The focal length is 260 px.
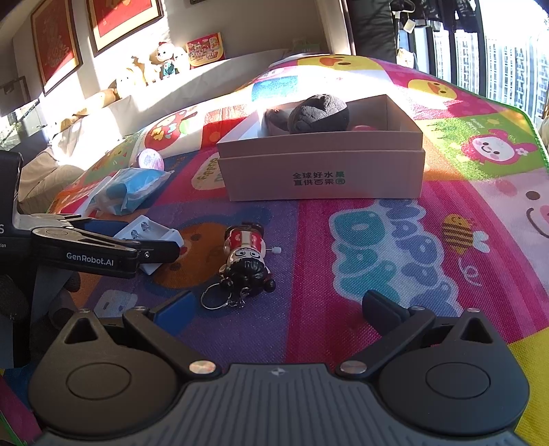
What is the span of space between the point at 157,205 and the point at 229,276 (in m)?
0.206

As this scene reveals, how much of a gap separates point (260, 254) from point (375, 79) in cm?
47.4

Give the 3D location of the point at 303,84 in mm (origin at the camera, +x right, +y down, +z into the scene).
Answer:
(52, -297, 456)

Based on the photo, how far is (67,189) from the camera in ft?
1.822

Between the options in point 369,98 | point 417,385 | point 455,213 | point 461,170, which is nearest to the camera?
point 417,385

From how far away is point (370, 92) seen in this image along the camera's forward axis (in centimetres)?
41.7

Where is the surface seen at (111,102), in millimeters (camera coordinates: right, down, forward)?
(-1267, -975, 1451)

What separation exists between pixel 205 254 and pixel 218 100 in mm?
421

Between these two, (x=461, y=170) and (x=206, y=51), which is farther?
(x=206, y=51)

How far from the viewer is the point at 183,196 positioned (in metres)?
0.313

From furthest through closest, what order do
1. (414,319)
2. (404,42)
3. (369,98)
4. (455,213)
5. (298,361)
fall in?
1. (404,42)
2. (369,98)
3. (455,213)
4. (298,361)
5. (414,319)

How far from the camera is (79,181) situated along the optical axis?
0.559 metres

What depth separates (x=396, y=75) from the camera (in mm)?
443

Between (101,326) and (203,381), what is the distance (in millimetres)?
42

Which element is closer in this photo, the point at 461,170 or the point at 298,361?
the point at 298,361

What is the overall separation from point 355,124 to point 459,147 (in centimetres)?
16.3

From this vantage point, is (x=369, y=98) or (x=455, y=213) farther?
(x=369, y=98)

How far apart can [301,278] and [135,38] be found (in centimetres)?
210.2

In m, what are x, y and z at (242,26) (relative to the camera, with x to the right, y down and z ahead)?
(-0.226, -1.291, 1.222)

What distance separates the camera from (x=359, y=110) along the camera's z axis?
0.337m

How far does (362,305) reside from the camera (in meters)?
0.140

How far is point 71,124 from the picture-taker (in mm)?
1488

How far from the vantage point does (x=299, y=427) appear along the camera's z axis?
0.038 metres
